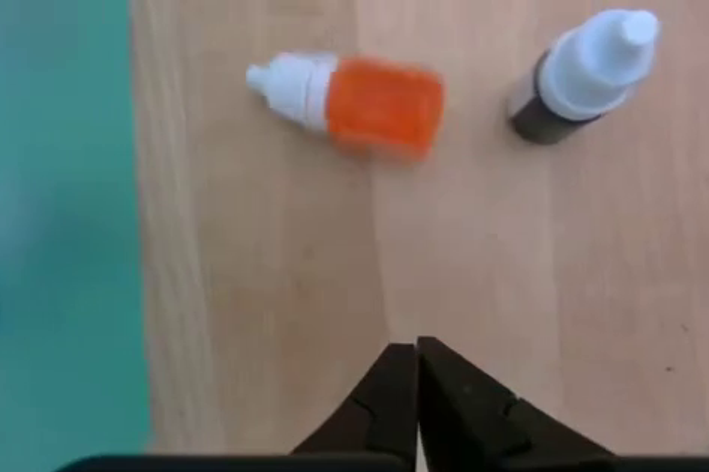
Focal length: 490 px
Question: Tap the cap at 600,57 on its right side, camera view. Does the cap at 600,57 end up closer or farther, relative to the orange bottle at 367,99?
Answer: closer

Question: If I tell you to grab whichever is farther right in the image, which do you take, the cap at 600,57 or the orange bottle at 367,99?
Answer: the cap

